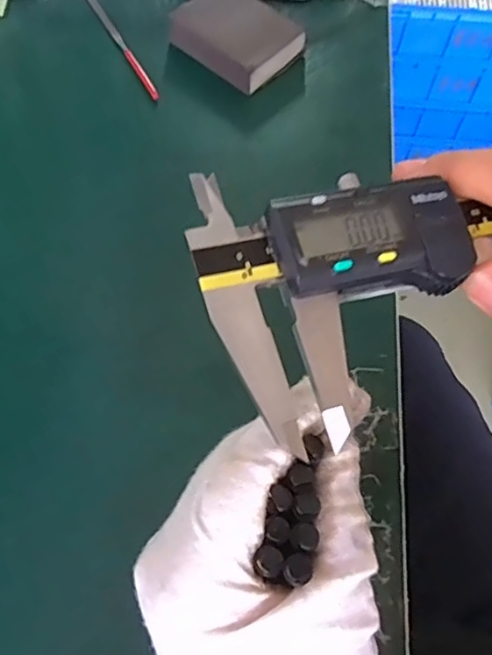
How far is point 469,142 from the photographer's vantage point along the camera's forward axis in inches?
51.31

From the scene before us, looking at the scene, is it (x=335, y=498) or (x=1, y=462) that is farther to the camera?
(x=1, y=462)

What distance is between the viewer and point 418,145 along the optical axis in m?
1.317

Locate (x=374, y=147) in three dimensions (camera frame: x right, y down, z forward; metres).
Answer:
(0.100, -0.138, 0.455)

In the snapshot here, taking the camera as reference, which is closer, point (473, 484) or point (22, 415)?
point (473, 484)

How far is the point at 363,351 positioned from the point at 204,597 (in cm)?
24.7

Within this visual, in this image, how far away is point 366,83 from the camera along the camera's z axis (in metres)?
0.496

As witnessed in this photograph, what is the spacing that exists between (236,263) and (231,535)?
74 millimetres

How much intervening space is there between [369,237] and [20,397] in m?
0.606

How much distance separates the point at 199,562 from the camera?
150mm

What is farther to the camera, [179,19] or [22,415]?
[22,415]

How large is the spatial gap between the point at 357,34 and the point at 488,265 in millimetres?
414

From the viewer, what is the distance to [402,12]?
1070 mm

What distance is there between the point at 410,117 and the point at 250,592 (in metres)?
1.278

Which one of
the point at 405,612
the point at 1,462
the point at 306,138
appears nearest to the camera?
the point at 405,612

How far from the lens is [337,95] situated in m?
0.482

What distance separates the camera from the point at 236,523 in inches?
5.97

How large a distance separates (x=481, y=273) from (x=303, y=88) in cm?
36.1

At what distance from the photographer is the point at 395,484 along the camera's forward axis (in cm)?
33.4

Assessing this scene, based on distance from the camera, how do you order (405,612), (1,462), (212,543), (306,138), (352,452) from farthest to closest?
(1,462) > (306,138) > (405,612) > (352,452) > (212,543)

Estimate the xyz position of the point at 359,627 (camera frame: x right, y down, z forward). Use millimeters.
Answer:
(31, 82, 155)

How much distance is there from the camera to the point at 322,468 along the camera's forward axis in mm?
173

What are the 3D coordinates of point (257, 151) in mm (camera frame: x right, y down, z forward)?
(9, -134, 451)
